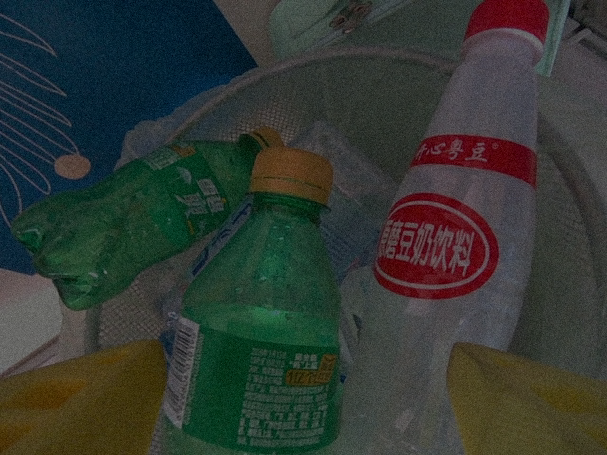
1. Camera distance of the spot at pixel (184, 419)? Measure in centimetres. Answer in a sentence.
The z-distance from the camera to the spot at pixel (184, 419) is 10.4 cm.
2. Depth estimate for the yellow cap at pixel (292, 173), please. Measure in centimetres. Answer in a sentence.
The yellow cap at pixel (292, 173) appears at a camera distance of 12.5 cm.
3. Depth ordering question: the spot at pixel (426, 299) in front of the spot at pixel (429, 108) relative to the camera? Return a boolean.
true
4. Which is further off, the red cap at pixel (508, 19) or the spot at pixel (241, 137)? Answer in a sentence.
Comparing the spot at pixel (241, 137) and the red cap at pixel (508, 19), the more distant object is the spot at pixel (241, 137).
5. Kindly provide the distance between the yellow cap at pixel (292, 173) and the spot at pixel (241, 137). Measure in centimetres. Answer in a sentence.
The Euclidean distance from the yellow cap at pixel (292, 173) to the spot at pixel (241, 137) measures 12.3 cm.
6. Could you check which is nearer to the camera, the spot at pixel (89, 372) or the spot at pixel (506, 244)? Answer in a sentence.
Between the spot at pixel (506, 244) and the spot at pixel (89, 372), the nearer to the camera turns out to be the spot at pixel (89, 372).
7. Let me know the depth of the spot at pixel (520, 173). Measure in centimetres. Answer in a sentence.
The distance between the lens and the spot at pixel (520, 173) is 12.8 cm.
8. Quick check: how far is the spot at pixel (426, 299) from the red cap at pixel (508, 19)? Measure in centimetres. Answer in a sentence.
The segment joining the spot at pixel (426, 299) and the red cap at pixel (508, 19) has a length of 11.3 cm.
